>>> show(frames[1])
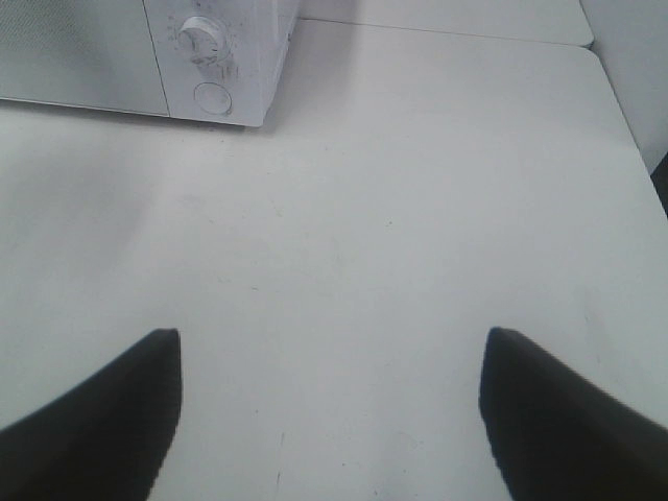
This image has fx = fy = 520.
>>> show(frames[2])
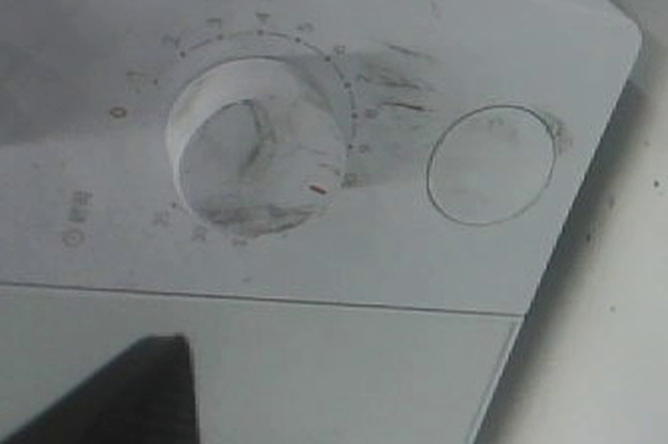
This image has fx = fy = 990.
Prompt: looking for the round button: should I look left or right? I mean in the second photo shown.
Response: Right

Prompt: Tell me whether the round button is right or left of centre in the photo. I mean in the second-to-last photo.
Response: Left

